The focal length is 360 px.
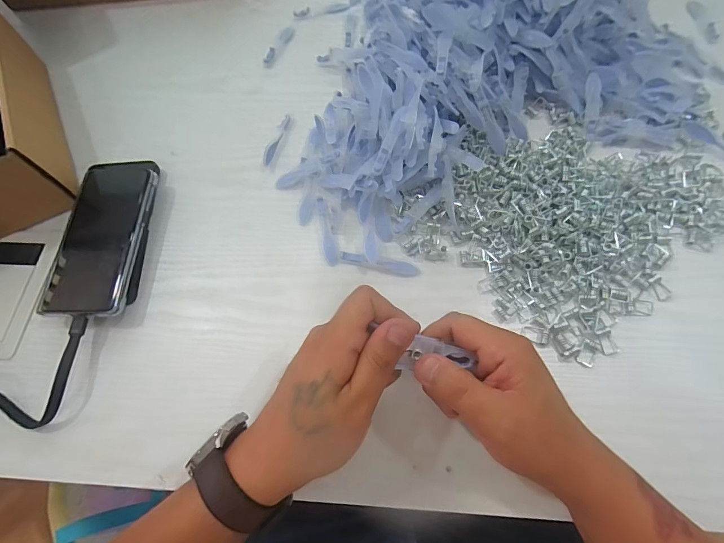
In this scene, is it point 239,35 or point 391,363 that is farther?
point 239,35

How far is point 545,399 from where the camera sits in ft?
0.738

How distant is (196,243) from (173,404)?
6.23 inches

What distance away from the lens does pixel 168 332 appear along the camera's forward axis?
336 millimetres

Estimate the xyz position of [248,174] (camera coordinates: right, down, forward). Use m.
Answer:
(-0.128, -0.110, 0.408)

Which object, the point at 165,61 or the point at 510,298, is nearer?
the point at 510,298

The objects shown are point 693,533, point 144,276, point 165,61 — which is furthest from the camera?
point 165,61

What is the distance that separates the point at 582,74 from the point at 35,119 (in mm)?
588

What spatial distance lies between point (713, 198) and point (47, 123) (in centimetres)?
71.1

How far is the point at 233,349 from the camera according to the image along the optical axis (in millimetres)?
327

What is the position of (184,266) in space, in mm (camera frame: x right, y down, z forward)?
(-179, -5, 362)

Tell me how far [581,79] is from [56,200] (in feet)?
2.061

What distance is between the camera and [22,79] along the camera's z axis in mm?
393

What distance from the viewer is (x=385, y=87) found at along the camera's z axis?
1.209 ft

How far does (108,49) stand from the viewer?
1.632 feet

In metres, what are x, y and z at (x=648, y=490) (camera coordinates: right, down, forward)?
(0.182, 0.140, 0.229)

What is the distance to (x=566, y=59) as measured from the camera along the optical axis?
39.3 cm

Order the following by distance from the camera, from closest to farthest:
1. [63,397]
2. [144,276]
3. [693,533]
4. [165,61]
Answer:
[693,533] → [63,397] → [144,276] → [165,61]

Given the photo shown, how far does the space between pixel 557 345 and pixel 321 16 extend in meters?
0.506

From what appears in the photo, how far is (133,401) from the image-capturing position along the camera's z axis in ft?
1.031

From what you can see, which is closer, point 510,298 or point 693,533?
point 693,533

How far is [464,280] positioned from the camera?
34.2 cm
